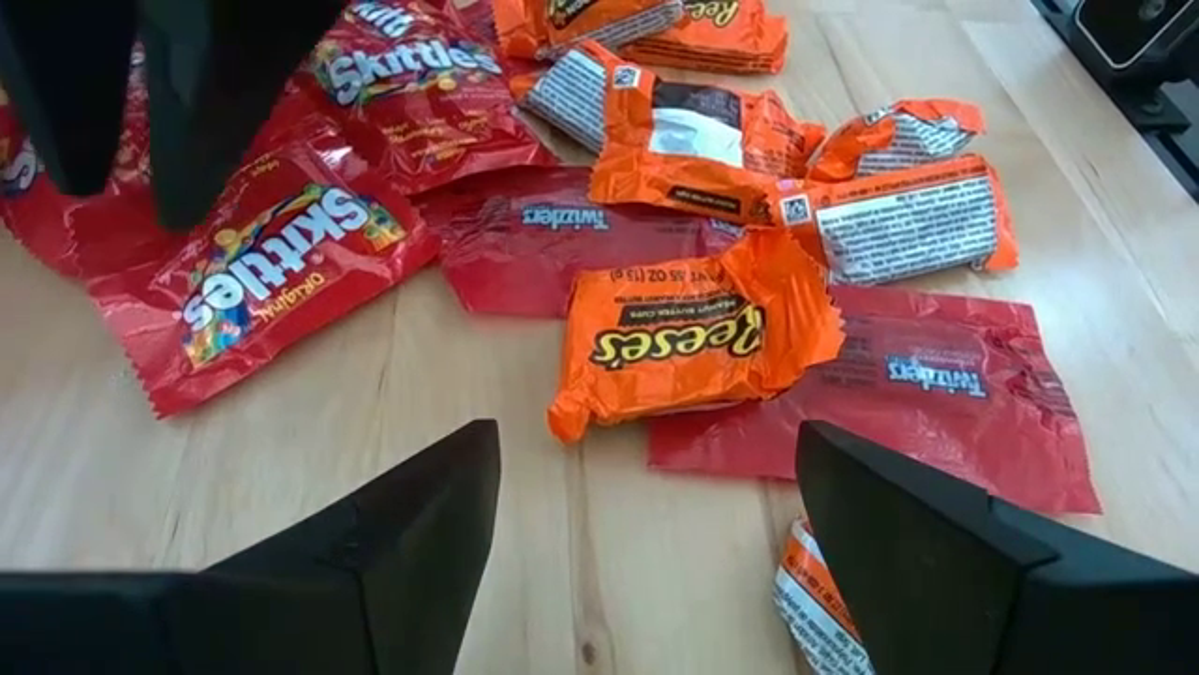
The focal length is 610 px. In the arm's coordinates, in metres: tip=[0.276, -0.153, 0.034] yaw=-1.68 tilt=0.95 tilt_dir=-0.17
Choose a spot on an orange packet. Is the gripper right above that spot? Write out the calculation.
Orange packet: pixel (697, 330)
Going straight down, the gripper lands at: (633, 522)
Offset right in the picture ≈ 0.015 m
Offset up in the picture ≈ 0.045 m
Picture right, in the arm's axes = (cos(yaw), sin(yaw)) = (cos(-1.68), sin(-1.68)) = (-0.109, -0.994)
Picture up, in the arm's axes = (-sin(yaw), cos(yaw)) = (0.994, -0.109)
Move = offset right · picture right + offset up · picture up = 0.015 · (-0.109, -0.994) + 0.045 · (0.994, -0.109) = (0.043, -0.020) m
Goal = tip + move = (0.276, -0.153) + (0.043, -0.020) = (0.319, -0.173) m
Length of the move = √(0.043² + (-0.020)²) = 0.047 m
Lined up (within 0.02 m)? 0.047 ≥ 0.02, so no
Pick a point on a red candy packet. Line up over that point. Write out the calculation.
Red candy packet: pixel (939, 385)
Going straight down, the gripper lands at: (633, 522)
Offset right in the picture ≈ 0.080 m
Offset up in the picture ≈ 0.035 m
Picture right, in the arm's axes = (cos(yaw), sin(yaw)) = (cos(-1.68), sin(-1.68)) = (-0.109, -0.994)
Picture up, in the arm's axes = (-sin(yaw), cos(yaw)) = (0.994, -0.109)
Move = offset right · picture right + offset up · picture up = 0.080 · (-0.109, -0.994) + 0.035 · (0.994, -0.109) = (0.026, -0.083) m
Goal = tip + move = (0.276, -0.153) + (0.026, -0.083) = (0.302, -0.236) m
Length of the move = √(0.026² + (-0.083)²) = 0.087 m
Lined up before moving (within 0.02 m)? 0.087 ≥ 0.02, so no
